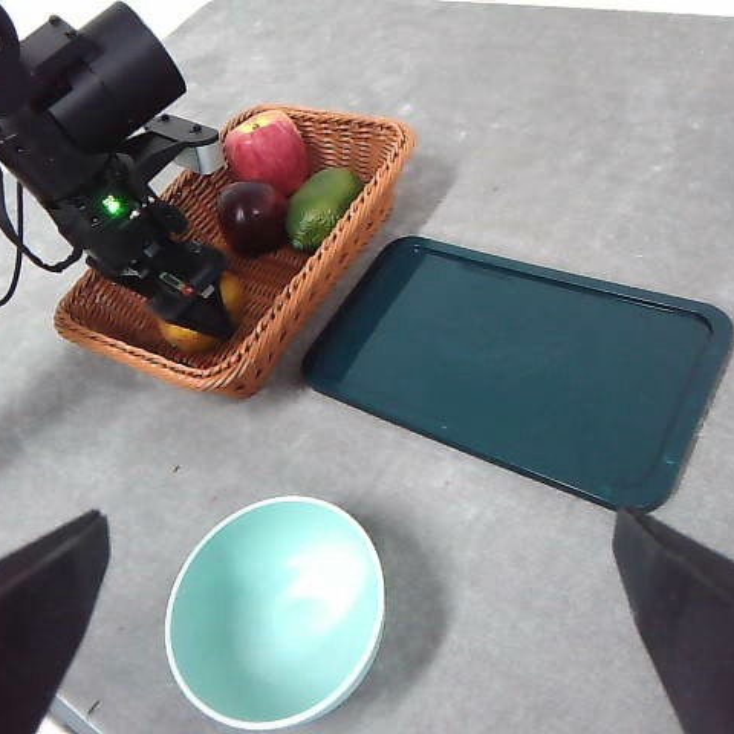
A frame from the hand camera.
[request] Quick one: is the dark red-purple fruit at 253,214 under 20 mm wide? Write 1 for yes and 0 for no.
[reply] 0
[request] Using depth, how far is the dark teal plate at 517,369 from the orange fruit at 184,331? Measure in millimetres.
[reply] About 246 mm.
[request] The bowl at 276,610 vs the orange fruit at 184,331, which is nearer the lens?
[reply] The bowl is in front.
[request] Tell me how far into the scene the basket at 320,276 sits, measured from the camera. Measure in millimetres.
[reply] 507 mm.
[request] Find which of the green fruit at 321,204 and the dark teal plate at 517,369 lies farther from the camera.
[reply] The green fruit is more distant.
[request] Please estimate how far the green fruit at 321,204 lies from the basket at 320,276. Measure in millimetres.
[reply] Looks like 71 mm.
